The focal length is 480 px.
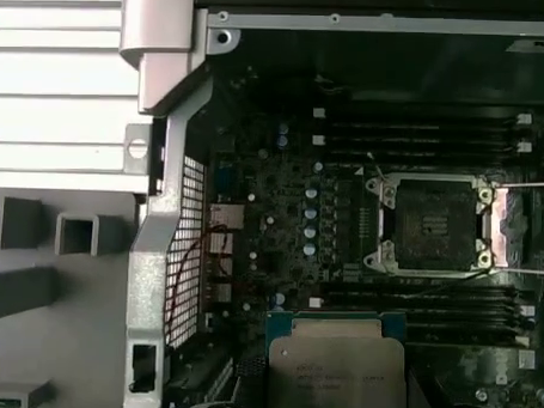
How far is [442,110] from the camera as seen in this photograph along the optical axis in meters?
0.34

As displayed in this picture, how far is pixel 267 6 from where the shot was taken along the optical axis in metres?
0.21

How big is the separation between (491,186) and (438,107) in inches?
2.76

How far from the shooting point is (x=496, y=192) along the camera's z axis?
1.082 feet

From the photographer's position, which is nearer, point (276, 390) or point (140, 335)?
point (276, 390)

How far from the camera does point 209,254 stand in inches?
13.20

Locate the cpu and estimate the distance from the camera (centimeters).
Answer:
[335,382], 14.9 centimeters

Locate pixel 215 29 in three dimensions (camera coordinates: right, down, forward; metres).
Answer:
(-0.025, -0.078, 0.213)

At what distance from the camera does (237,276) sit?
0.35 m

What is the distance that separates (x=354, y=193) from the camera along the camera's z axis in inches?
13.68

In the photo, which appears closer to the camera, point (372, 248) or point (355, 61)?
point (355, 61)

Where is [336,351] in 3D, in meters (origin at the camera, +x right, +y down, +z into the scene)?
(0.021, 0.046, 0.150)

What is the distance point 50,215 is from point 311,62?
247 mm

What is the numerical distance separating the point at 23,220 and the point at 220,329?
17.0 cm

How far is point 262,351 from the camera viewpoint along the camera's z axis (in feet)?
1.14

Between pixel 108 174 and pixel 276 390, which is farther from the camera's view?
pixel 108 174

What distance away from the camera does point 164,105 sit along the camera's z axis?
221 mm

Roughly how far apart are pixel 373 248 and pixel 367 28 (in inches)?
7.11
